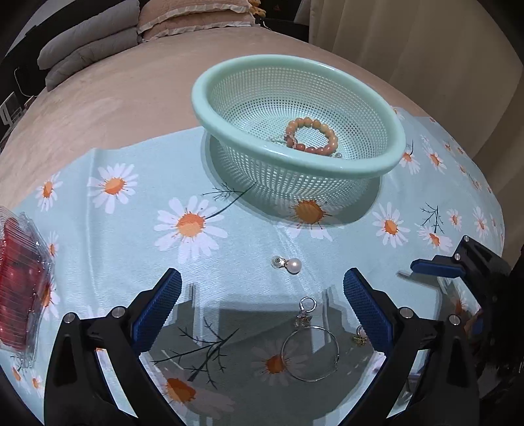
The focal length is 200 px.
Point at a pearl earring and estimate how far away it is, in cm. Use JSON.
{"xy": [293, 265], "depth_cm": 15.3}
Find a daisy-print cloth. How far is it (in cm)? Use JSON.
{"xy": [121, 216], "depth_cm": 15.0}
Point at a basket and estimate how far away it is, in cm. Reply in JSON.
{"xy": [244, 99], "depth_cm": 22.8}
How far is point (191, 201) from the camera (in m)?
0.170
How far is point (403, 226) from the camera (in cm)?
18.8
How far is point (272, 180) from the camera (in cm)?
15.8
